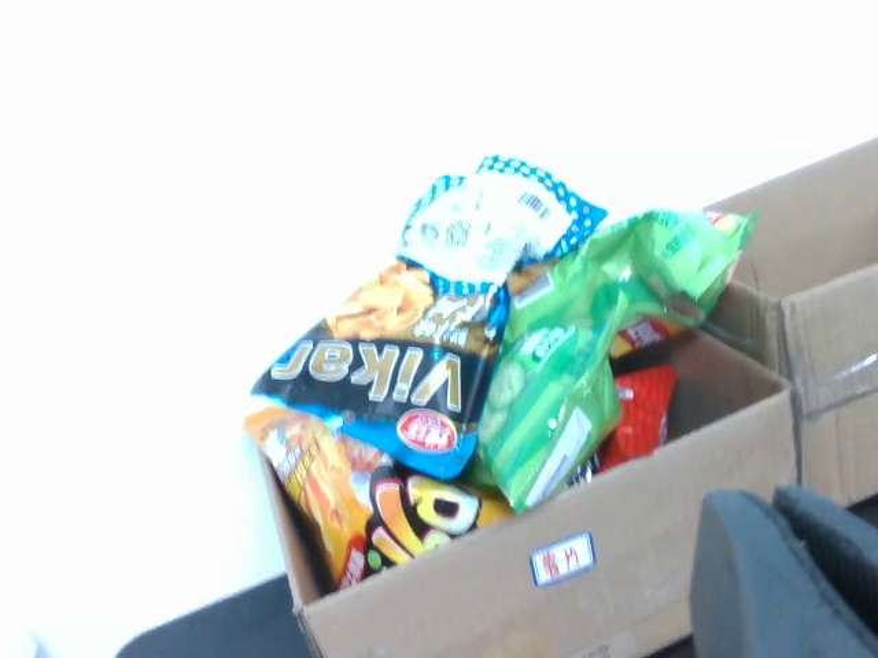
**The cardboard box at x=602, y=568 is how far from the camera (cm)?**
48.8 cm.

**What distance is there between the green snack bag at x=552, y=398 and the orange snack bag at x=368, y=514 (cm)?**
13.2 cm.

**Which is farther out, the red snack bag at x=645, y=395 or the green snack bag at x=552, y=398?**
The red snack bag.

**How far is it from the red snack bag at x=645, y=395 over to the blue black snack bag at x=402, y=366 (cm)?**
18.1 cm.

